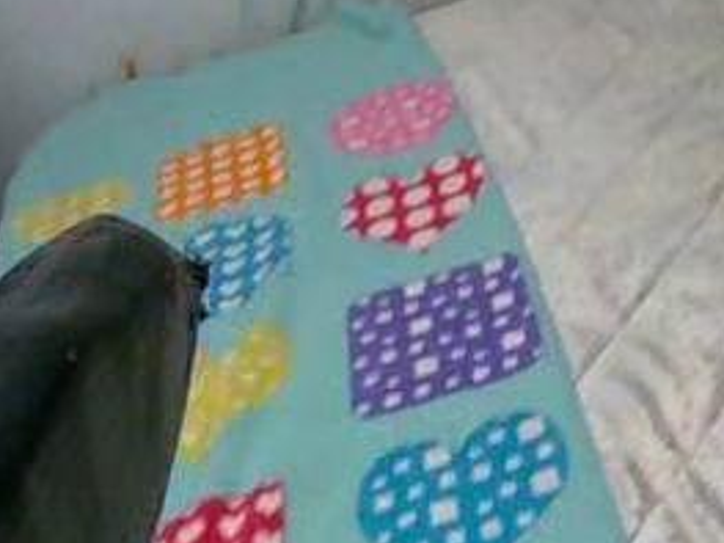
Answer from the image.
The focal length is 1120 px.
how far is it pixel (458,130) to pixel (147,133)
Use m. Leave out the unit.

0.36

For this image, determine the depth of pixel (601,398). Use m. Leave out the unit.

0.66

Report the depth value at pixel (31,208). Use m. Leave out the unit.

1.10

Range to pixel (111,175) in m? Leave out the unit.

1.11

depth of pixel (147,133)
Use m. Leave out the unit.

1.16

Tell me the distance from the viewpoint to pixel (458,130). Use m. Leave out the unit.

0.98

quick q: pixel (430,194) under 0.52 metres from the cam? (yes/no)

no

Compute the depth of pixel (557,172) in camera coordinates. Use m. Leave out the unit.

0.88

